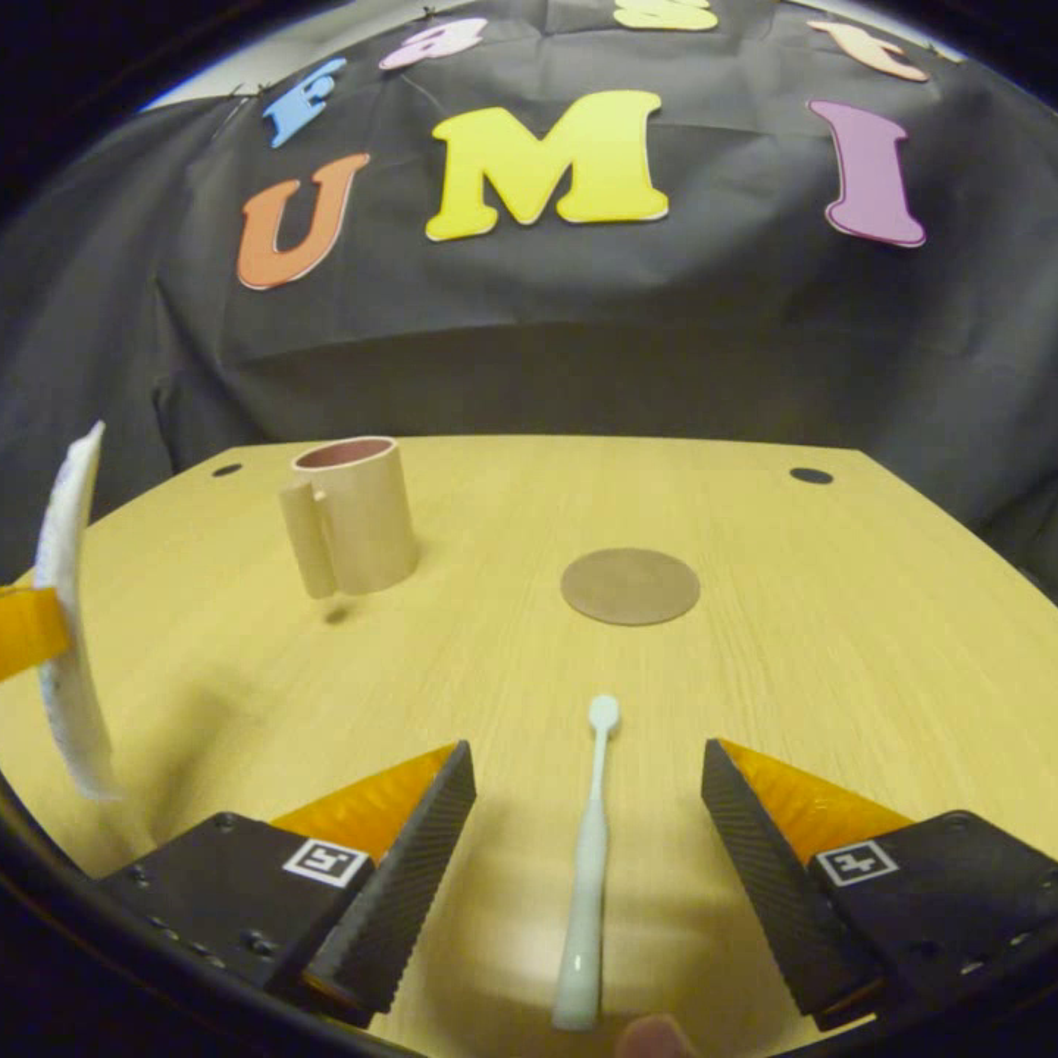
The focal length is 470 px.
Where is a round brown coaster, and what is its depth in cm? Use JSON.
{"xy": [629, 585], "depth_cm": 30.9}
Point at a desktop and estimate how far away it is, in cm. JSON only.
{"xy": [901, 661], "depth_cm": 22.9}
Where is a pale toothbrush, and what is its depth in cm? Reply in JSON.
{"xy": [588, 866], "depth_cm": 12.9}
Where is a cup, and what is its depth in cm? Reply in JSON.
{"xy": [350, 515], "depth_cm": 26.5}
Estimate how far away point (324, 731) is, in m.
0.185
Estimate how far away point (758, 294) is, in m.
0.519
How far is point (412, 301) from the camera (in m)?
0.584
